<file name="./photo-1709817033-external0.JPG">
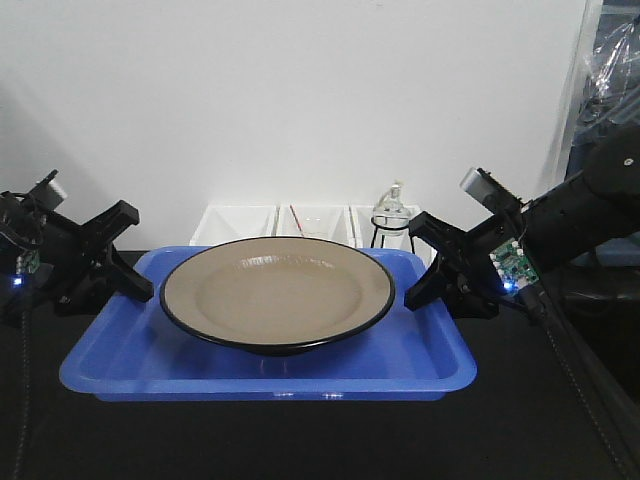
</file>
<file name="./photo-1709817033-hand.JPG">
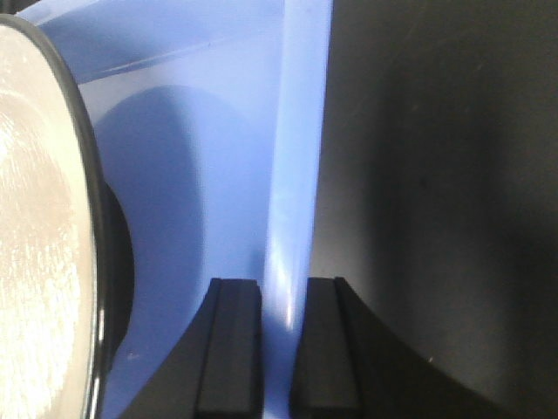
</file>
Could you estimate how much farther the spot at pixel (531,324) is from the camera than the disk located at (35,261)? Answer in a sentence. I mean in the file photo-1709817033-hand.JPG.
The spot at pixel (531,324) is farther from the camera than the disk located at (35,261) by 12.5 cm.
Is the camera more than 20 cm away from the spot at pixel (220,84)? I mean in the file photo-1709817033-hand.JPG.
No
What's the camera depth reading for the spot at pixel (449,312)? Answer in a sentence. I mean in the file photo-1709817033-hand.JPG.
The estimated depth of the spot at pixel (449,312) from the camera is 31.7 cm.
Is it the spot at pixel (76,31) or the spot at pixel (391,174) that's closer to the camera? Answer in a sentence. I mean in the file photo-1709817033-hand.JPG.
In the comparison between the spot at pixel (76,31) and the spot at pixel (391,174), the closer to the camera is the spot at pixel (76,31).
